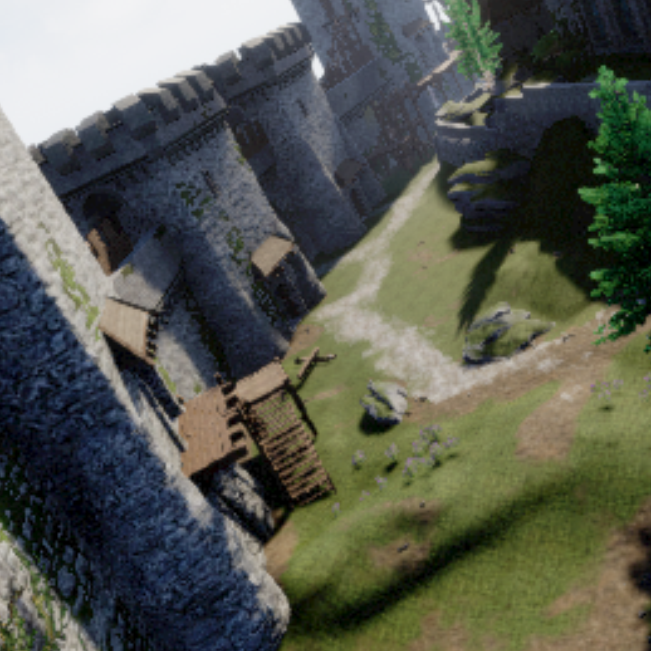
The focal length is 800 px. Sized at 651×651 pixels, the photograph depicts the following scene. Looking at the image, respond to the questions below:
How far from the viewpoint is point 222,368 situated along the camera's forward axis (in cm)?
4792

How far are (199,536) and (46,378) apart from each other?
6.35 m

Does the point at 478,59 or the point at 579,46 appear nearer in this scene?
the point at 579,46

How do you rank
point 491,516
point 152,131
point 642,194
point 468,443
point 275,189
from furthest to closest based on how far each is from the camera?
point 275,189, point 152,131, point 468,443, point 491,516, point 642,194

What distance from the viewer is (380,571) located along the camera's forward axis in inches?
1023

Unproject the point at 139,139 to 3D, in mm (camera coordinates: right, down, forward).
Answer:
(-9978, -10233, 44314)

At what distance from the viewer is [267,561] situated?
29.5m

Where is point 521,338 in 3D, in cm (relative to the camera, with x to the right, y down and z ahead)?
(907, 51, 3629)

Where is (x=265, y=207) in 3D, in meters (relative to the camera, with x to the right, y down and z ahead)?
(-3.92, -8.15, 54.91)

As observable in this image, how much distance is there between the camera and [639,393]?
27.3 metres

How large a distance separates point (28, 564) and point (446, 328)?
2730cm

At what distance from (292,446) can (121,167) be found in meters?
19.3

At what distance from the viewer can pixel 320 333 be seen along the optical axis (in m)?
50.5

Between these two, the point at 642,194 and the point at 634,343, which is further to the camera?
the point at 634,343

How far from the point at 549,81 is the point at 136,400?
34331 mm

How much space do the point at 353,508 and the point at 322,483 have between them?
2.98m

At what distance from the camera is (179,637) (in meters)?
24.6

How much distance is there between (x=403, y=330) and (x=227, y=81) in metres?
28.5

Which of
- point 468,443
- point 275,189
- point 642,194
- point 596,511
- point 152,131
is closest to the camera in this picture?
point 642,194

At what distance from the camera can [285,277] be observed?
54308 mm

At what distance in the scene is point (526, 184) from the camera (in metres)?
50.2

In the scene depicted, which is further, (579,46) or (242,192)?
(242,192)

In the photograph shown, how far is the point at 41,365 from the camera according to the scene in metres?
22.4
